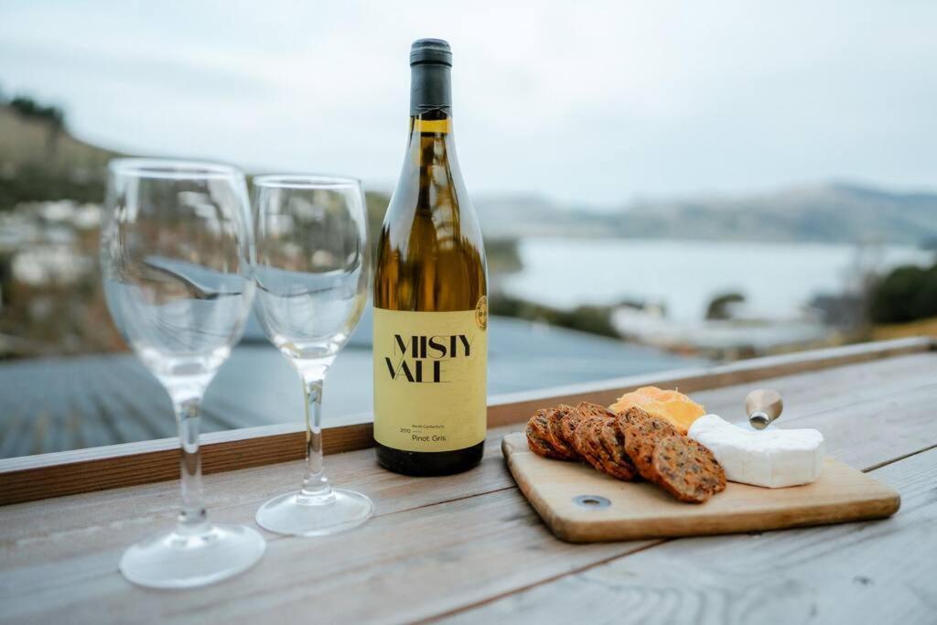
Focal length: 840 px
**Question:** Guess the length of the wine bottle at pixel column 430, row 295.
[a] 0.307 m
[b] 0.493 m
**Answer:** a

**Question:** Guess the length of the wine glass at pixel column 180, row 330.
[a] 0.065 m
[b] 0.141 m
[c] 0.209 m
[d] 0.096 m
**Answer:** c

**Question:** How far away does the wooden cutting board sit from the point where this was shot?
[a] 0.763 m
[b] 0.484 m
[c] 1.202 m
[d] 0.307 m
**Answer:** b

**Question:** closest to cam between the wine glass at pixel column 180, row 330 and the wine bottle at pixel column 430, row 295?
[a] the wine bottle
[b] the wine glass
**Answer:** b

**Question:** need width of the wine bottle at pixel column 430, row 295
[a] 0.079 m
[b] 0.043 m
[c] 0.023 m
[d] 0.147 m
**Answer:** a

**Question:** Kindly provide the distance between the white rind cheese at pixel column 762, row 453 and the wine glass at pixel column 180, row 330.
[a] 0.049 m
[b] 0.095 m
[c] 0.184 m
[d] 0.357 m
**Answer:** d

